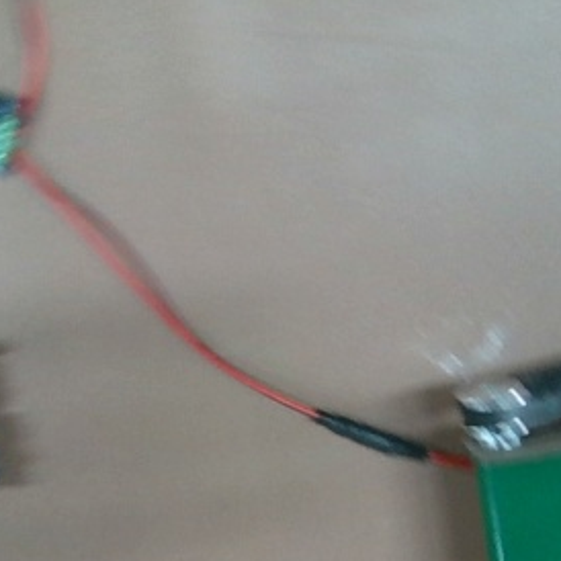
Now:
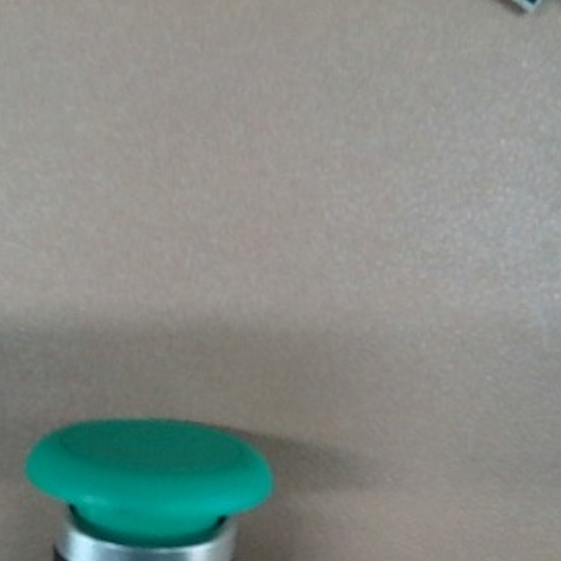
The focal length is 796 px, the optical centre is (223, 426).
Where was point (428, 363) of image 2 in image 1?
[15, 303]
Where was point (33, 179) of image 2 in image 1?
out of view
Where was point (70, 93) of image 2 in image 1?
out of view
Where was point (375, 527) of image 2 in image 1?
[18, 364]
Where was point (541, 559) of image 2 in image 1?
[76, 362]
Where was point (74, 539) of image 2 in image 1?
out of view
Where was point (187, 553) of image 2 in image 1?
out of view
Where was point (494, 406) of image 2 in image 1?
[42, 312]
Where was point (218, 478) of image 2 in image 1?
out of view
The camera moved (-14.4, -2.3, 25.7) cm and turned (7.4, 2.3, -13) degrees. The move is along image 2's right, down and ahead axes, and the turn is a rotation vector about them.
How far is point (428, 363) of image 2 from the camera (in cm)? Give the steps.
Same point in image 1: (15, 303)
Lens distortion: small
Without the rotation = (15, 303) rotated by (-7.4, -2.3, 13) degrees = (6, 358)
Parallax in x = 6 − 428 = -422 px
Pixels from centre = 6 − 223 = -217 px
Depth = (focal length × move right − pixels from centre × move ahead) / parallax = (796 × (-14.4) − (-217) × 25.7) / (-422) = (-11462.4 − (-5576.9)) / (-422) = -5885.5 / (-422) = 13.9 cm
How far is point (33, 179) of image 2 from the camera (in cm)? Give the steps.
Same point in image 1: out of view, so can't triangulate
Depth by eye ≈ 13.9 cm
